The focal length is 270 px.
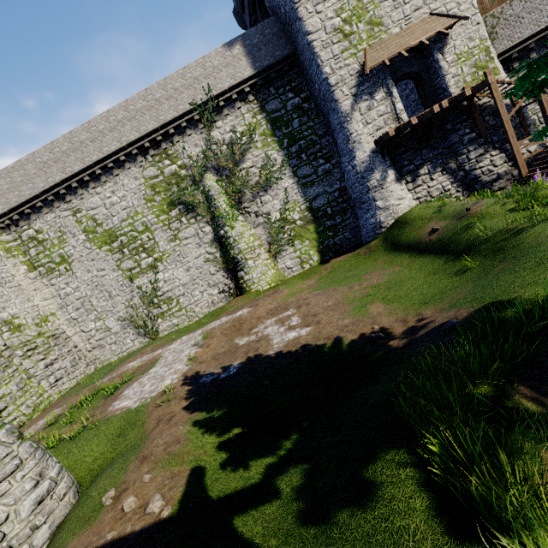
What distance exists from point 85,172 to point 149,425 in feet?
61.2

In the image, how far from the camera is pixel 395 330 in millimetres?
8125

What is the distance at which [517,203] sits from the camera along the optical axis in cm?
1037

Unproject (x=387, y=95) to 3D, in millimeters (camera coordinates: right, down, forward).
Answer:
(6916, -10883, 16703)

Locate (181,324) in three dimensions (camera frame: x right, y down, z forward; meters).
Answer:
(-7.33, 4.02, 21.62)

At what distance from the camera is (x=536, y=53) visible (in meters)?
18.2

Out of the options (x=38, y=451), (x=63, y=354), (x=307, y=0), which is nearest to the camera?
(x=38, y=451)

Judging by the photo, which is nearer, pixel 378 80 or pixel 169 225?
pixel 378 80

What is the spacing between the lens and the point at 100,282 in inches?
827

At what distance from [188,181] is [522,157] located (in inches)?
816

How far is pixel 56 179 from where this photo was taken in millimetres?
19375

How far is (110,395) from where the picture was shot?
13500mm

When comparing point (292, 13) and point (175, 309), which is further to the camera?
point (175, 309)

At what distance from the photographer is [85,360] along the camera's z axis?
69.6 feet

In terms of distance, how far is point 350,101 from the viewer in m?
16.7

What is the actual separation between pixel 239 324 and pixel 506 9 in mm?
26089

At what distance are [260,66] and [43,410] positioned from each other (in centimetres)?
2568

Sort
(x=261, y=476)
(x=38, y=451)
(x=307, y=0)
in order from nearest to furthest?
(x=261, y=476)
(x=38, y=451)
(x=307, y=0)

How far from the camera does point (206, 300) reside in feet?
70.1

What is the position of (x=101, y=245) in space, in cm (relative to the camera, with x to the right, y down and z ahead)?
(-1297, -216, 2059)

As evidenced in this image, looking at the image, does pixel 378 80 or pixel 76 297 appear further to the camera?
pixel 76 297

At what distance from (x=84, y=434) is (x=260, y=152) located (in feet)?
61.3

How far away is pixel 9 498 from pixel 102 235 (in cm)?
1772
